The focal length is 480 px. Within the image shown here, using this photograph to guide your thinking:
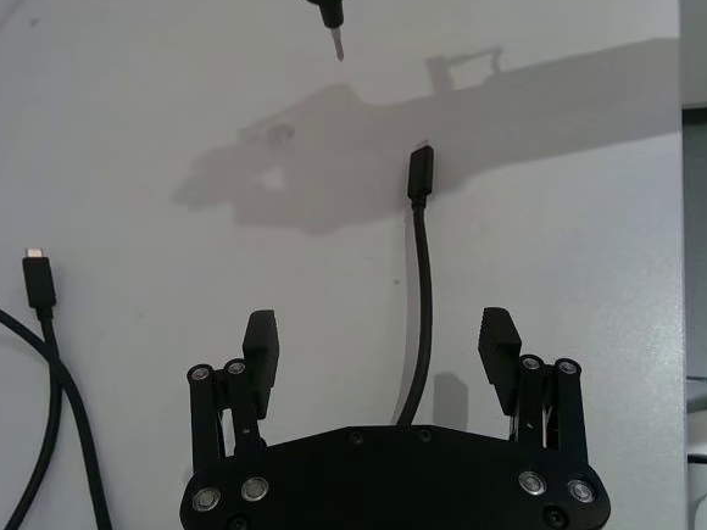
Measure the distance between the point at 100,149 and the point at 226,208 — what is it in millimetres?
121

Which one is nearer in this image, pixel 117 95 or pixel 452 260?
pixel 452 260

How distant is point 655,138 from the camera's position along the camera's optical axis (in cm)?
25.2

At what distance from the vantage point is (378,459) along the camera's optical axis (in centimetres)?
10.8

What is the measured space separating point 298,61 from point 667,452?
32.2 centimetres

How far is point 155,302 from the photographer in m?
0.262

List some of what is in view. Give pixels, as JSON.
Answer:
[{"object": "data cable", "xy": [424, 280]}]

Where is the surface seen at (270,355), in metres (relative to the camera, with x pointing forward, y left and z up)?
(0.160, 0.028, -0.030)

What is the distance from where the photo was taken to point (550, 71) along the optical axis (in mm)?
294

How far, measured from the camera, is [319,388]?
8.72 inches

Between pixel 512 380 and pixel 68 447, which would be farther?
pixel 68 447

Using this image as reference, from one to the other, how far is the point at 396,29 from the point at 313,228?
7.06 inches

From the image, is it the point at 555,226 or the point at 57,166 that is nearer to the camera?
the point at 555,226

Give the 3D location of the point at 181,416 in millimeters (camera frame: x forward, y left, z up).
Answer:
(227, 81, -71)

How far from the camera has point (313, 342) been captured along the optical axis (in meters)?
0.234

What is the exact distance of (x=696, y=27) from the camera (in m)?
0.962

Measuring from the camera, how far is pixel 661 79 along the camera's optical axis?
270 mm

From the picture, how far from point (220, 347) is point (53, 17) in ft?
1.315
